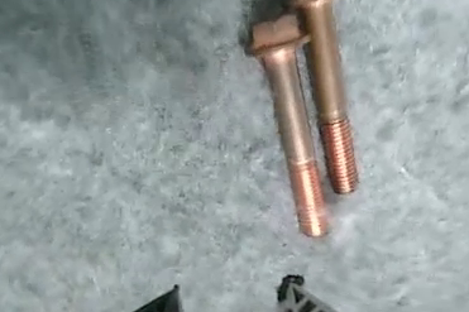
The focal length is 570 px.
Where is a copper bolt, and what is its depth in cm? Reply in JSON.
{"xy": [278, 39], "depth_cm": 17.2}
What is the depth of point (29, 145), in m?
0.161
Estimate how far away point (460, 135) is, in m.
0.226
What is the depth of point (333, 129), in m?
0.193
